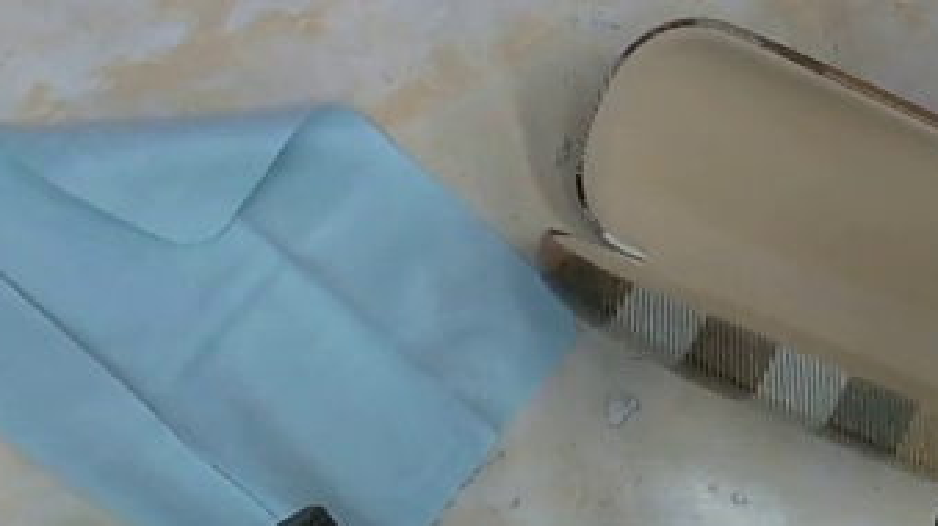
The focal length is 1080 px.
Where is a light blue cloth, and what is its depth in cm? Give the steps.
Pixel: (236, 322)
Edge pixels: (75, 486), (331, 108)
Apparent size = √((331 − 75)² + (486 − 108)²) = 457 px
Actual size ≈ 10.4 cm
Depth = focal length × actual size ÷ apparent size = 1080 × 10.4 ÷ 457 = 24.6 cm
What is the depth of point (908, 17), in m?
0.31
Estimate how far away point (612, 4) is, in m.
0.28
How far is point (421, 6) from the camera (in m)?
0.27
